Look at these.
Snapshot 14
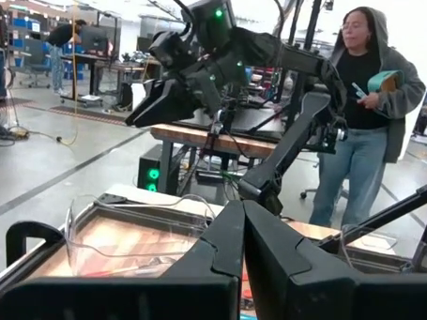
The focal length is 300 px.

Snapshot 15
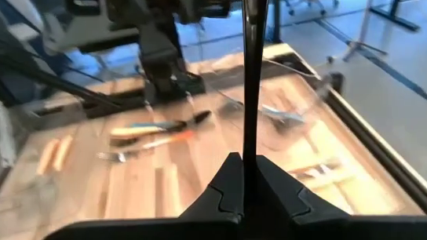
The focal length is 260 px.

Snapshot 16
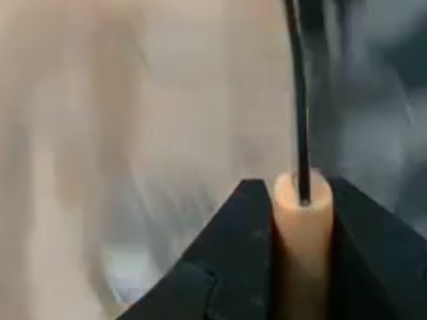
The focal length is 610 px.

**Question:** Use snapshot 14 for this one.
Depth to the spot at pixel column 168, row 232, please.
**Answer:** About 0.68 m

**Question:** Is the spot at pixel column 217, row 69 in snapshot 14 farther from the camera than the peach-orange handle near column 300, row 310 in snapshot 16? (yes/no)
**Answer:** Yes

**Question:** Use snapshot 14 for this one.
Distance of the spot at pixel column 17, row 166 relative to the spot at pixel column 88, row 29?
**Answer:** About 3.07 m

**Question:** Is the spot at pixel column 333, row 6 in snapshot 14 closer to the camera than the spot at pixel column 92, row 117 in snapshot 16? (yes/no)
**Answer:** No

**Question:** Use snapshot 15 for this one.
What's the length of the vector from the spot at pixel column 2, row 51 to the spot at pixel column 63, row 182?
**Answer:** About 0.31 m

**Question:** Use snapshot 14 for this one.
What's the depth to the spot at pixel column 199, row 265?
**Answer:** About 0.06 m

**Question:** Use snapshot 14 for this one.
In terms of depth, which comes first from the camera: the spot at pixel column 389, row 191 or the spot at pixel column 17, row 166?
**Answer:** The spot at pixel column 17, row 166

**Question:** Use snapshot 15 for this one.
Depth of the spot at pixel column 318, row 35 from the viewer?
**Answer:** About 2.74 m

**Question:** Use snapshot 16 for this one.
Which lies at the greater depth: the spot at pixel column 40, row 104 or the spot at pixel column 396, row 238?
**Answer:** The spot at pixel column 40, row 104

